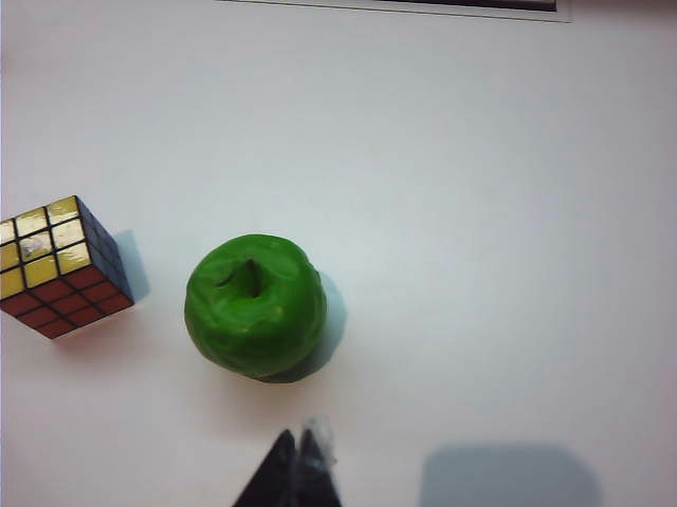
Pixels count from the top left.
Need depth of the spot at pixel (x=328, y=346) from the camera. Report lengths in inches. Answer in JSON. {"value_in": 12.2}
Need depth of the spot at pixel (x=76, y=287) from the camera. Report lengths in inches. Answer in JSON. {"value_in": 11.4}
Need depth of the spot at pixel (x=528, y=365) from the camera. Report lengths in inches. Answer in JSON. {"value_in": 11.8}
Need depth of the spot at pixel (x=646, y=240) from the camera. Report lengths in inches. Answer in JSON. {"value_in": 13.5}
Need depth of the spot at pixel (x=223, y=188) from the camera. Report lengths in inches. Answer in JSON. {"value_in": 14.8}
Need depth of the spot at pixel (x=422, y=302) from the camera. Report lengths in inches. Answer in JSON. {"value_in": 12.7}
camera to the spot at pixel (x=469, y=129) distance pls
Report lengths in inches. Answer in JSON. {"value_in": 15.7}
